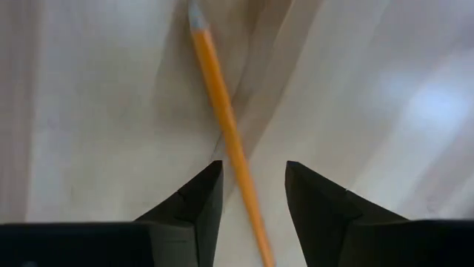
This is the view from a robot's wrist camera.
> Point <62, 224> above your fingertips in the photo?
No.
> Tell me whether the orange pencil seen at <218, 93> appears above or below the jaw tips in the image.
The orange pencil seen at <218, 93> appears above the jaw tips in the image.
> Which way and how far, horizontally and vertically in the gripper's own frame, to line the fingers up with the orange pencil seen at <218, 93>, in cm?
The gripper should go 1.9 centimeters to the left and 3.3 centimeters up.
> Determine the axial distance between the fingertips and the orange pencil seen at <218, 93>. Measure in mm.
Around 13 millimeters forward.
